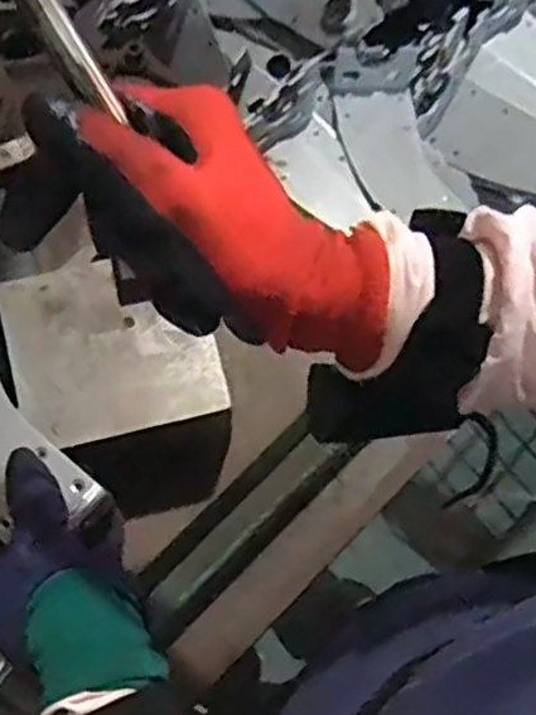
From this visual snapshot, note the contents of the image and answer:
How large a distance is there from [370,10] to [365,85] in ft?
0.194

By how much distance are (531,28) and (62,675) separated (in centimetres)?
64.1

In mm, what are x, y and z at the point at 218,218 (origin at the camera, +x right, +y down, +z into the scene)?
(-17, -46, 271)

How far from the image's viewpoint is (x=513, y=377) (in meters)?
0.302

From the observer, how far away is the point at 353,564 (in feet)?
4.364

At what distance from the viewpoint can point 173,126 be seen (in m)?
0.281

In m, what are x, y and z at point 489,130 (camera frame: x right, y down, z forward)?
(0.173, -0.174, 0.649)

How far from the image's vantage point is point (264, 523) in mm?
554

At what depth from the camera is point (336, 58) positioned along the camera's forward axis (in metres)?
0.627

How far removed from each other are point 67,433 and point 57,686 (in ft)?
0.504

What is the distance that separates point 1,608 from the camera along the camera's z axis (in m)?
0.396

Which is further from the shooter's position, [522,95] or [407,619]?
[522,95]

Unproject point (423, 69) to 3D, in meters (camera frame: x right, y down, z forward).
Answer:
(0.120, -0.222, 0.653)

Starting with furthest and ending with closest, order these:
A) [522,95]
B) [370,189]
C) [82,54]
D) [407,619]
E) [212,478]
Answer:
1. [522,95]
2. [370,189]
3. [212,478]
4. [407,619]
5. [82,54]

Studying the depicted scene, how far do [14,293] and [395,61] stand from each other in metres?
0.351

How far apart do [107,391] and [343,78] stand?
1.036ft

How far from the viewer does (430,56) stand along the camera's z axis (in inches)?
26.12

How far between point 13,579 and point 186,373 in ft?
0.538

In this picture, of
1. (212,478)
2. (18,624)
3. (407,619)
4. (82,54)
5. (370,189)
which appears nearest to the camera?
(82,54)

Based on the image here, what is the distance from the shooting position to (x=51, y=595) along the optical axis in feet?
1.271

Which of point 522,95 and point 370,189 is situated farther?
point 522,95

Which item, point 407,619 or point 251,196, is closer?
point 251,196

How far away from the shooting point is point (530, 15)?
2.354 feet
